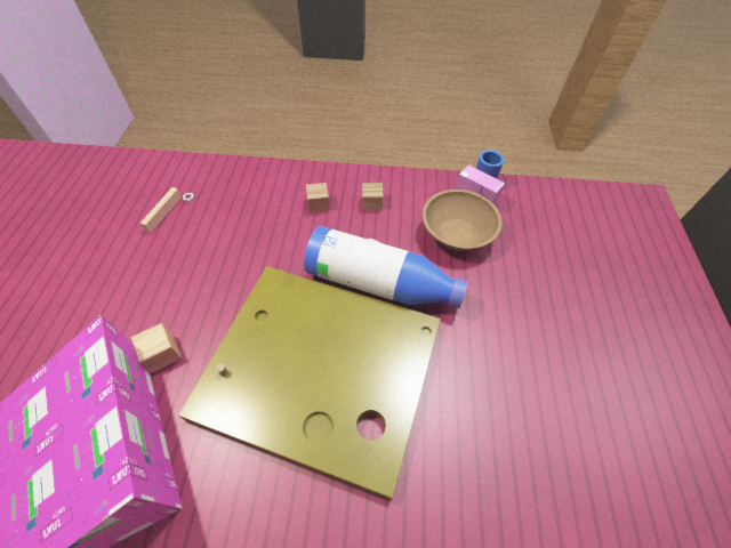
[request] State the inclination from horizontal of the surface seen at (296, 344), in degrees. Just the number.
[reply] 0
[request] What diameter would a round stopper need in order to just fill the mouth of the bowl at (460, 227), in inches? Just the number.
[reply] 3.4
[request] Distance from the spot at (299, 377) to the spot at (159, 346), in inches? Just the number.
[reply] 5.4
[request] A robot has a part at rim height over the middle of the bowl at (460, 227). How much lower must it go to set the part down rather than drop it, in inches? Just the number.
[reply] 1.0
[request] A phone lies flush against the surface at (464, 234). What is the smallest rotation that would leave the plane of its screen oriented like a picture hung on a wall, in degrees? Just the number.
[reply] 90
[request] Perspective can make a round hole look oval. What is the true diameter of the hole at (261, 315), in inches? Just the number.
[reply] 0.5
